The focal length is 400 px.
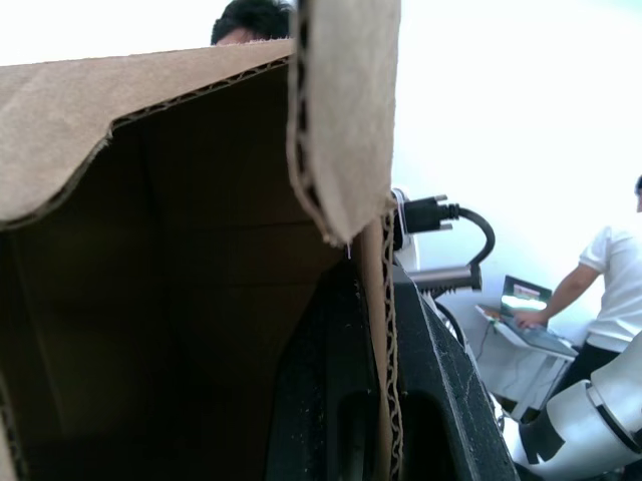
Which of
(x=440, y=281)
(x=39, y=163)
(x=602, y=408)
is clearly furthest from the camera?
(x=602, y=408)

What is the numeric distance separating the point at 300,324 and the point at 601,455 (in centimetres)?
35.5

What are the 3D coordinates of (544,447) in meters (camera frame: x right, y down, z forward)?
(0.186, 0.174, 0.324)

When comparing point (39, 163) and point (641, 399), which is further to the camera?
point (641, 399)

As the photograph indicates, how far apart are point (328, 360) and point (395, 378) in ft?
0.04

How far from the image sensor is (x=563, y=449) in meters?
0.32

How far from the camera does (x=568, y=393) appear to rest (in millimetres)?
334

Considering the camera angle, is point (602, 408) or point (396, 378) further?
point (602, 408)

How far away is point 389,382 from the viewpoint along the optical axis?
0.197 feet

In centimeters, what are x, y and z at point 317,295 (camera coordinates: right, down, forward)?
(-0.1, 1.1, 7.5)

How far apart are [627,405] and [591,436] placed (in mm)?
36

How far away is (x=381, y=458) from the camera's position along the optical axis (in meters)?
0.06

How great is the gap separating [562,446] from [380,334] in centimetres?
34.9

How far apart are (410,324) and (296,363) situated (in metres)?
0.02

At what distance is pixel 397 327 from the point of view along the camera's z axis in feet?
0.22

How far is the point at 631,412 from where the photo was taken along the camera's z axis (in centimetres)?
29.3

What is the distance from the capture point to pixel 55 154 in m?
0.06

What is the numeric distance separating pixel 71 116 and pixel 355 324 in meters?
0.06

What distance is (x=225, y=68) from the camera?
6.2cm

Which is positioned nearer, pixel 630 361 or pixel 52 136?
pixel 52 136

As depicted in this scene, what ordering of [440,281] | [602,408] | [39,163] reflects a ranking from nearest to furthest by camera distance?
[39,163], [440,281], [602,408]

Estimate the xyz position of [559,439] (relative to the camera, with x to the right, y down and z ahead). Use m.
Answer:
(0.195, 0.164, 0.318)

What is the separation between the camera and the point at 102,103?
0.203 ft
